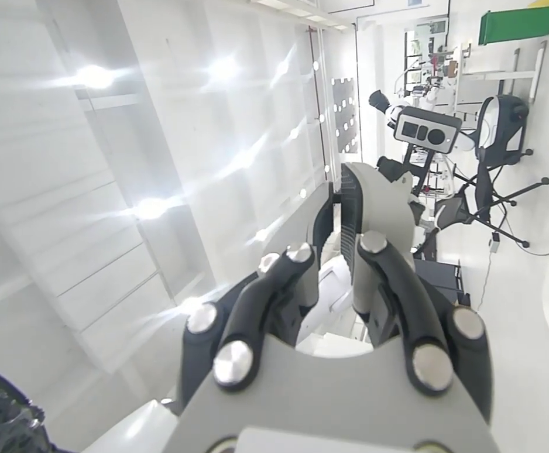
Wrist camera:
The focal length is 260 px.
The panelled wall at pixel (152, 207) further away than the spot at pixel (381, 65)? Nope
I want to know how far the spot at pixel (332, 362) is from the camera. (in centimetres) 7.4 centimetres
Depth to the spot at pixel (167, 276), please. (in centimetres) 481.3 centimetres
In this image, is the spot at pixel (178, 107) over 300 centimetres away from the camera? Yep
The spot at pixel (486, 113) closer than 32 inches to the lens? Nope
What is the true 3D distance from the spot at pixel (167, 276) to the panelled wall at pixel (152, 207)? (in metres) 1.179 metres
